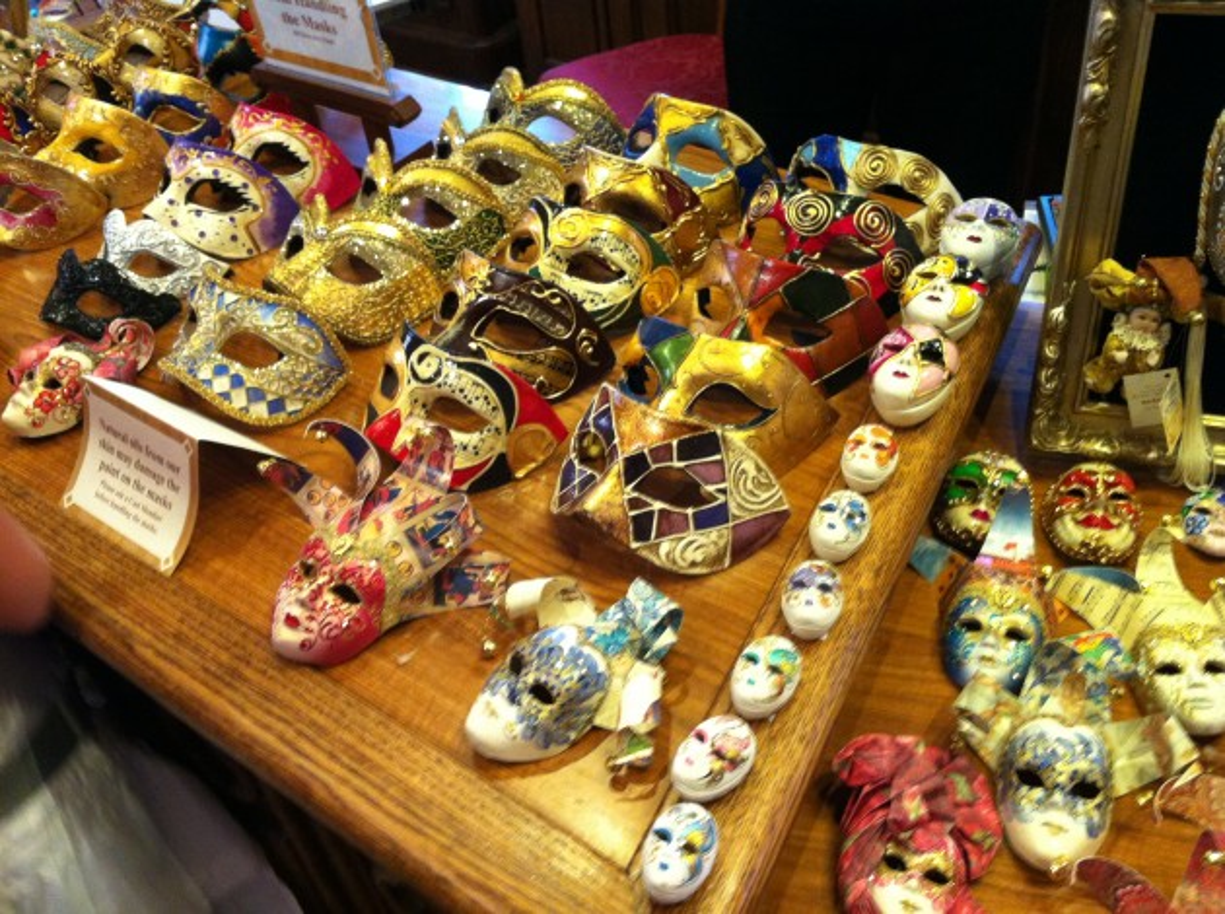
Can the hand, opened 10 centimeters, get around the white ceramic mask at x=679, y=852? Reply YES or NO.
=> YES.
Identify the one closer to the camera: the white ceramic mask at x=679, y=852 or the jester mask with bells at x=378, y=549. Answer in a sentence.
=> Between the jester mask with bells at x=378, y=549 and the white ceramic mask at x=679, y=852, the nearer to the camera turns out to be the white ceramic mask.
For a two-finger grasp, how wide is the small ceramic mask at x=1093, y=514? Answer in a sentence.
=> The small ceramic mask at x=1093, y=514 has a width of 7.2 centimeters.
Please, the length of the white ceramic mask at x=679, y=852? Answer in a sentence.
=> End to end, the white ceramic mask at x=679, y=852 spans about 6.2 centimeters.
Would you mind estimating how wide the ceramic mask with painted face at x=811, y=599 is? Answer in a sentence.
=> Side to side, the width of the ceramic mask with painted face at x=811, y=599 is about 5.3 centimeters.
